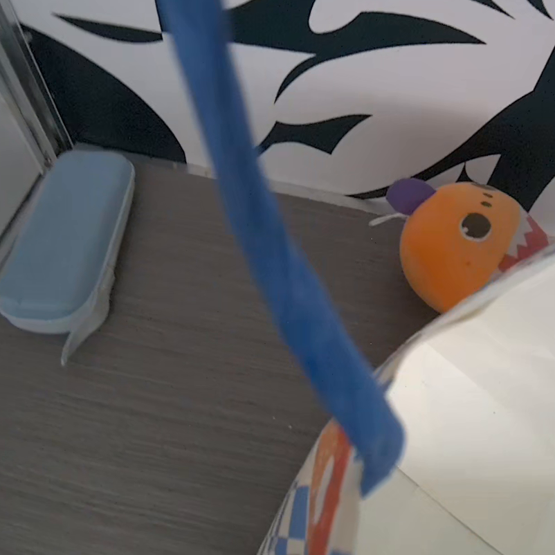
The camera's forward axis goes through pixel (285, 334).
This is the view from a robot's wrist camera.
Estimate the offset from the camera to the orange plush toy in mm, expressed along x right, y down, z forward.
134, -70, 368
